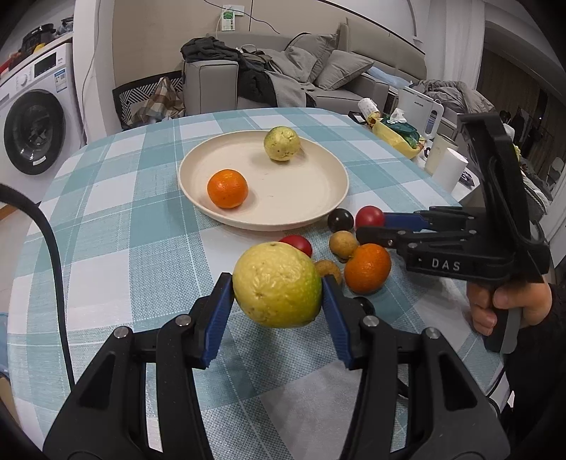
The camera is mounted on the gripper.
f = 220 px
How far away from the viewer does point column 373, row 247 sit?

0.173 m

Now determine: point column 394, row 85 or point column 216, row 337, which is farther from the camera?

point column 394, row 85

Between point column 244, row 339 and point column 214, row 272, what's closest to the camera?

point column 244, row 339

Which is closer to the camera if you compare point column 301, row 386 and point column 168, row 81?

point column 301, row 386

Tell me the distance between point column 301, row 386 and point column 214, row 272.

0.125 m

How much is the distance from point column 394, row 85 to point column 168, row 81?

2.325 m

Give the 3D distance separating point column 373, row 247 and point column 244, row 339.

0.131 m

